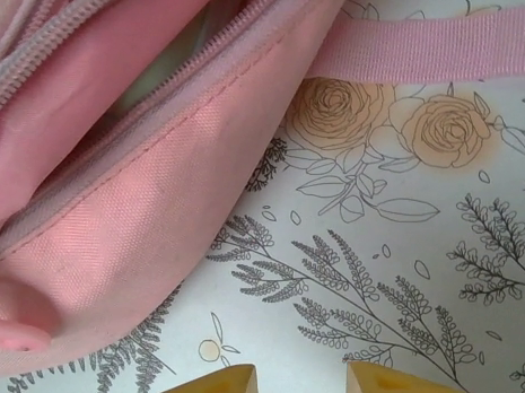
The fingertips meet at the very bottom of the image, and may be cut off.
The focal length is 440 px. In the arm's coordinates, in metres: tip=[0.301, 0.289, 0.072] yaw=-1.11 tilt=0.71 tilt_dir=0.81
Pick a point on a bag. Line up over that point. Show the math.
Bag: pixel (102, 149)
Spot straight below the gripper: (348, 359)
Offset right in the image ~ -0.056 m
Offset up in the image ~ 0.060 m
Image right, in the arm's axes = (cos(yaw), sin(yaw)) = (cos(-1.11), sin(-1.11)) = (0.445, -0.896)
Image up, in the arm's axes = (-sin(yaw), cos(yaw)) = (0.896, 0.445)
Move = offset right * image right + offset up * image up = -0.056 * (0.445, -0.896) + 0.060 * (0.896, 0.445) = (0.029, 0.077) m
New position = tip + move = (0.301, 0.289) + (0.029, 0.077) = (0.330, 0.366) m
Length of the move = sqrt(0.029**2 + 0.077**2) = 0.082 m
Already lined up (within 0.02 m)? 0.082 >= 0.02, so no
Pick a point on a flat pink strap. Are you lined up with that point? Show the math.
Flat pink strap: pixel (497, 42)
Spot straight below the gripper: (348, 359)
Offset right in the image ~ 0.057 m
Offset up in the image ~ 0.106 m
Image right, in the arm's axes = (cos(yaw), sin(yaw)) = (cos(-1.11), sin(-1.11)) = (0.445, -0.896)
Image up, in the arm's axes = (-sin(yaw), cos(yaw)) = (0.896, 0.445)
Move = offset right * image right + offset up * image up = 0.057 * (0.445, -0.896) + 0.106 * (0.896, 0.445) = (0.120, -0.004) m
New position = tip + move = (0.301, 0.289) + (0.120, -0.004) = (0.421, 0.285) m
Length of the move = sqrt(0.120**2 + (-0.004)**2) = 0.120 m
Lined up (within 0.02 m)? 0.120 >= 0.02, so no
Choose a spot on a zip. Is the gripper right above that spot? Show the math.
Zip: pixel (232, 28)
Spot straight below the gripper: (348, 359)
Offset right in the image ~ -0.019 m
Offset up in the image ~ 0.091 m
Image right, in the arm's axes = (cos(yaw), sin(yaw)) = (cos(-1.11), sin(-1.11)) = (0.445, -0.896)
Image up, in the arm's axes = (-sin(yaw), cos(yaw)) = (0.896, 0.445)
Move = offset right * image right + offset up * image up = -0.019 * (0.445, -0.896) + 0.091 * (0.896, 0.445) = (0.073, 0.058) m
New position = tip + move = (0.301, 0.289) + (0.073, 0.058) = (0.374, 0.347) m
Length of the move = sqrt(0.073**2 + 0.058**2) = 0.093 m
Lined up (within 0.02 m)? 0.093 >= 0.02, so no
